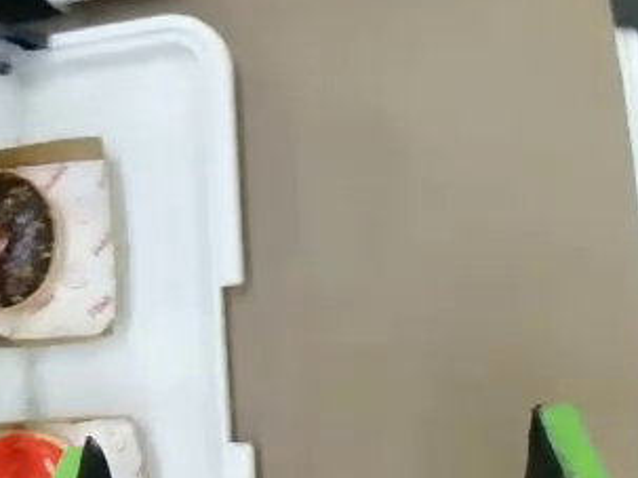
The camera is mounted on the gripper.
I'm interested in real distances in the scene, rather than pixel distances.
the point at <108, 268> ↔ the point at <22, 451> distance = 138mm
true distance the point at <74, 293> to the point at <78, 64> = 159mm
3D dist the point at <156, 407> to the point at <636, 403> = 311mm
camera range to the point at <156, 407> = 488mm
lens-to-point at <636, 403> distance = 450mm
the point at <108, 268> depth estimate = 497mm
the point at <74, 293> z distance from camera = 501mm
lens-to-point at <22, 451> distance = 469mm
